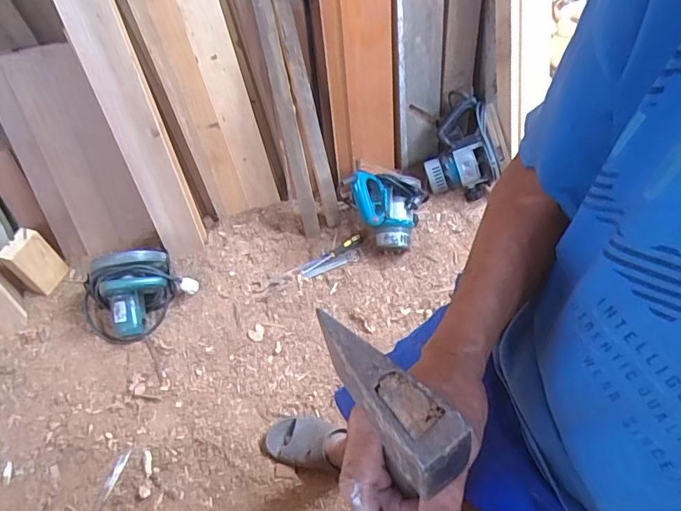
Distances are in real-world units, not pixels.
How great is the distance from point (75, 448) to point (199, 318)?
41.4 centimetres

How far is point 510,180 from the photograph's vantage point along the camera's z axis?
0.41 meters

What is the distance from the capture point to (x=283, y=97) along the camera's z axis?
1279 millimetres

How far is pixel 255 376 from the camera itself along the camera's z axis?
4.104 feet

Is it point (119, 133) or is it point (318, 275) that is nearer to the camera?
point (119, 133)

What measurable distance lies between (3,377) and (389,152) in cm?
122.2

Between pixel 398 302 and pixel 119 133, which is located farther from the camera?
pixel 398 302

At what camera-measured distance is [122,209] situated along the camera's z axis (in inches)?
53.92

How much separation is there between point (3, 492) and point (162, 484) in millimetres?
366

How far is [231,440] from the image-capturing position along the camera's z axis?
117.0 cm

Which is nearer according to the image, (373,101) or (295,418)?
(295,418)

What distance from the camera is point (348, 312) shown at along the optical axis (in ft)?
4.37

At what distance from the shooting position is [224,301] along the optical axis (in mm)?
1348

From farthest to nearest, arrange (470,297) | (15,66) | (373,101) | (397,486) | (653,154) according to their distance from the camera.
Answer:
(373,101)
(15,66)
(470,297)
(397,486)
(653,154)

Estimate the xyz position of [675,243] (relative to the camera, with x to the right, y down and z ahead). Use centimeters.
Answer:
(16.6, -0.6, 25.1)

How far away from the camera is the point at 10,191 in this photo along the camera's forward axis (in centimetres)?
134.3

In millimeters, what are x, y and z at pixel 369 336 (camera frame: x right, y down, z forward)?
(76, 211, 1300)

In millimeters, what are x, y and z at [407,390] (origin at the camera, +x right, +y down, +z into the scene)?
(36, 72, 265)

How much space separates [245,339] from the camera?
4.262 ft

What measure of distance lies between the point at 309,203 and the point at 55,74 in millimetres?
715

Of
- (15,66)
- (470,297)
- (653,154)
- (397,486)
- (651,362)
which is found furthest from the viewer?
(15,66)

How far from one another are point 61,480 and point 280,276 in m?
0.71

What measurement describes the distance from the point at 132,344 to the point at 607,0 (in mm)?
1273
